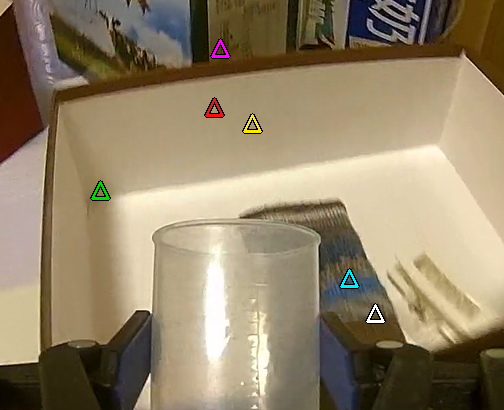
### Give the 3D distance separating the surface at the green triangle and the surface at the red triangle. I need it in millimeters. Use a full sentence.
The surface at the green triangle and the surface at the red triangle are 120 mm apart.

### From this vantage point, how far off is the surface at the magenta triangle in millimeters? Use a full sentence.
In camera coordinates, the surface at the magenta triangle has a depth of 393 mm.

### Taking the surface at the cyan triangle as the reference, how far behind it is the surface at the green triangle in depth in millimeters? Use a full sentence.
In this image, the surface at the green triangle is behind the surface at the cyan triangle by roughly 65 mm.

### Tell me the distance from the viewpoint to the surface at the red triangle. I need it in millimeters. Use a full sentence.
The range from the camera to the surface at the red triangle is 379 mm.

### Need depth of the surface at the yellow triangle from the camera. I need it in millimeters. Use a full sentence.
The z-distance from the camera to the surface at the yellow triangle is 400 mm.

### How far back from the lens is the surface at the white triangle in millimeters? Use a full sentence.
The surface at the white triangle has a depth from the camera of 324 mm.

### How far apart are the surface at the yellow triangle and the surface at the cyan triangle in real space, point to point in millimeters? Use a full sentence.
Measured point to point, the surface at the yellow triangle and the surface at the cyan triangle are 146 mm apart.

